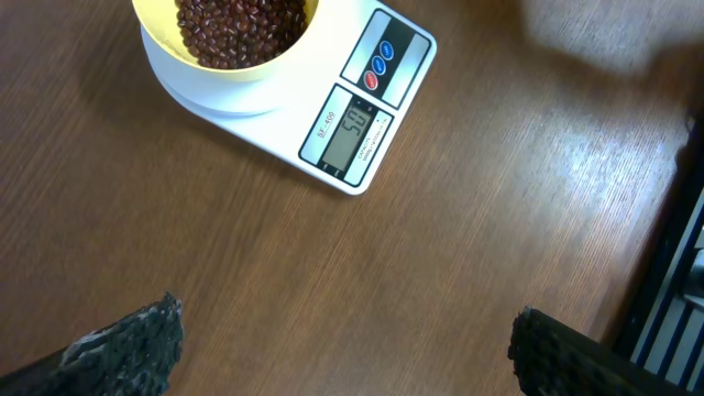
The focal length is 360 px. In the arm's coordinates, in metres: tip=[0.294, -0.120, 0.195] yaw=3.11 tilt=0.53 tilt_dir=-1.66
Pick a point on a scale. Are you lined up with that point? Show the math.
Scale: pixel (330, 110)
Where the gripper would land: (343, 257)
Error right in the image ~ -0.011 m
Error up in the image ~ 0.119 m
Image right, in the arm's axes = (cos(yaw), sin(yaw)) = (cos(3.11), sin(3.11)) = (-1.000, 0.032)
Image up, in the arm's axes = (-sin(yaw), cos(yaw)) = (-0.032, -1.000)
Move = error right * image right + error up * image up = -0.011 * (-1.000, 0.032) + 0.119 * (-0.032, -1.000) = (0.007, -0.119) m
Target = tip + move = (0.294, -0.120) + (0.007, -0.119) = (0.301, -0.239) m
Distance to move = sqrt(0.007**2 + (-0.119)**2) = 0.119 m
Lined up (within 0.02 m)? 0.119 >= 0.02, so no
